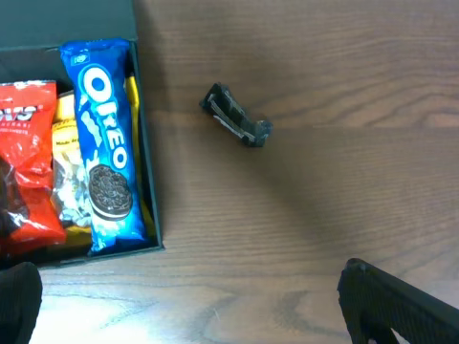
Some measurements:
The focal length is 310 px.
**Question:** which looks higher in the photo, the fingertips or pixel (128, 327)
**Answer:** the fingertips

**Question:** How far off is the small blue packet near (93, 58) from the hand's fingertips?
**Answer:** roughly 0.216m

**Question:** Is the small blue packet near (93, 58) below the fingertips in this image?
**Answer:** no

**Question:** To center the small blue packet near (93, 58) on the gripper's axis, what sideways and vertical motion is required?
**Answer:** left: 0.078m and up: 0.049m

